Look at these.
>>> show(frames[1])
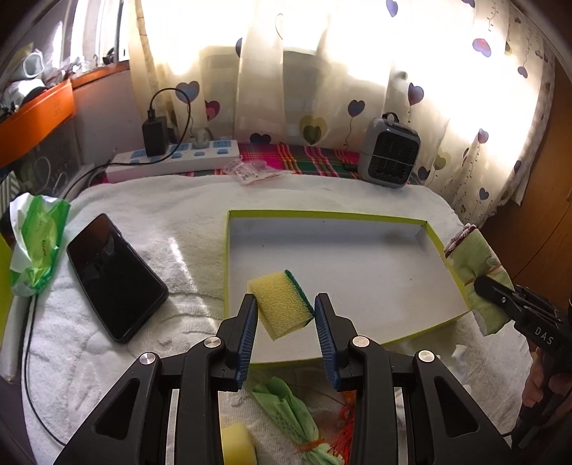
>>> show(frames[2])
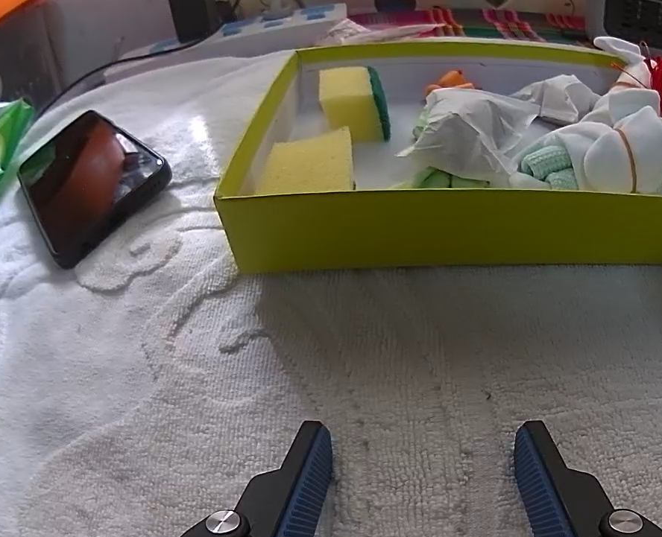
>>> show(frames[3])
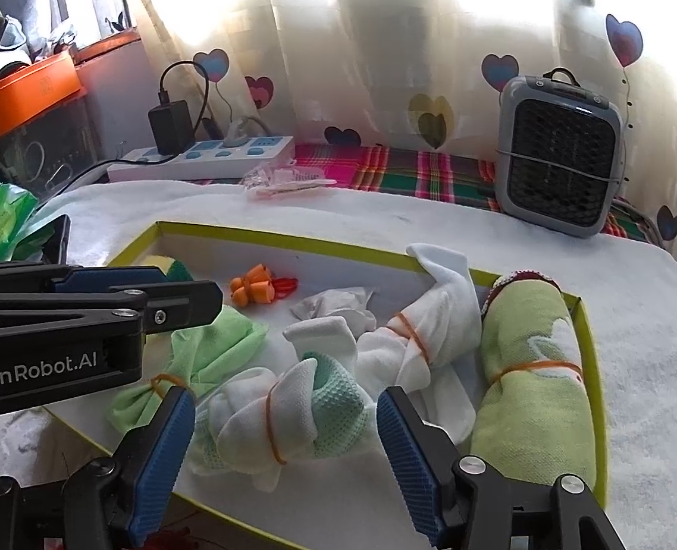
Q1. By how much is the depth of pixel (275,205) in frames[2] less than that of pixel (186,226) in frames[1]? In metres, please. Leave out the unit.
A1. 0.091

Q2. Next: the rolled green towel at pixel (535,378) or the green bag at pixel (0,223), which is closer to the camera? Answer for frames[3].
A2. rolled green towel

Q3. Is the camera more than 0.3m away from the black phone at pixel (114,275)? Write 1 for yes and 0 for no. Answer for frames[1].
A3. 0

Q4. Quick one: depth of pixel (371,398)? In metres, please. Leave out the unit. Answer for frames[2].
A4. 0.130

